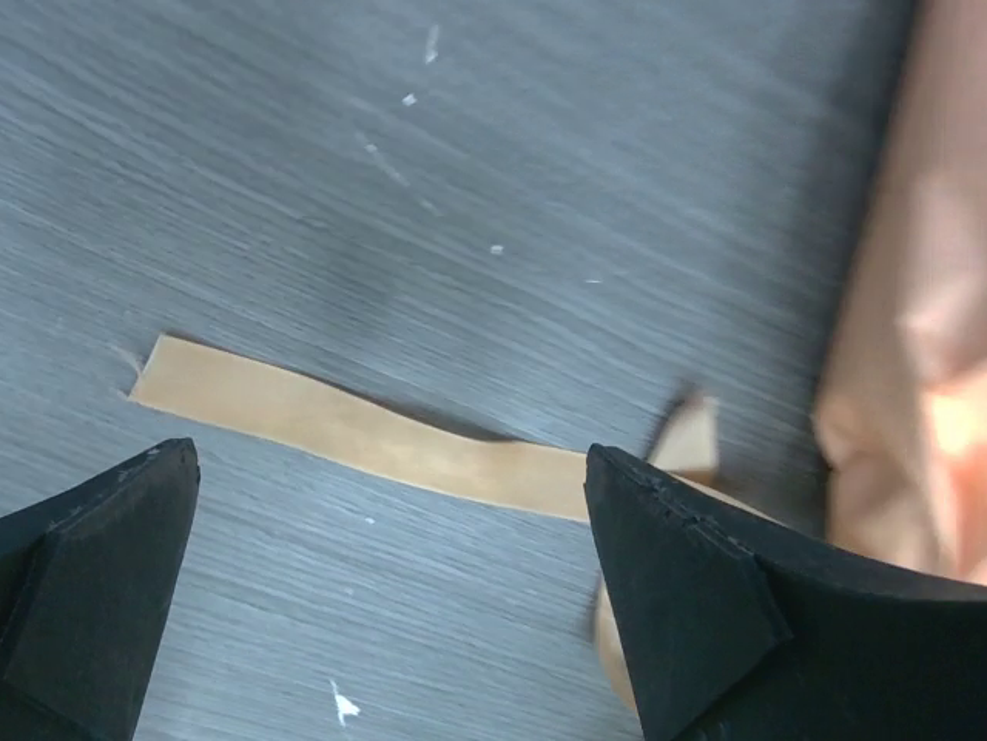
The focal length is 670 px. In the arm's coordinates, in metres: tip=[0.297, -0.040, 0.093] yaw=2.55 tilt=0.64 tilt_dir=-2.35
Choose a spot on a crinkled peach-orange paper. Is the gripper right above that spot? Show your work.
Crinkled peach-orange paper: at (933, 412)
Where the gripper would land: (356, 367)
Error right in the image ≈ 0.159 m
Error up in the image ≈ -0.002 m
Image right, in the arm's axes = (cos(yaw), sin(yaw)) = (cos(2.55), sin(2.55)) = (-0.830, 0.558)
Image up, in the arm's axes = (-sin(yaw), cos(yaw)) = (-0.558, -0.830)
Move = error right × image right + error up × image up = 0.159 × (-0.830, 0.558) + (-0.002) × (-0.558, -0.830) = (-0.131, 0.090) m
Target = tip + move = (0.297, -0.040) + (-0.131, 0.090) = (0.166, 0.050) m
Distance to move = √((-0.131)² + 0.090²) = 0.159 m
Lined up (within 0.02 m)? 0.159 ≥ 0.02, so no
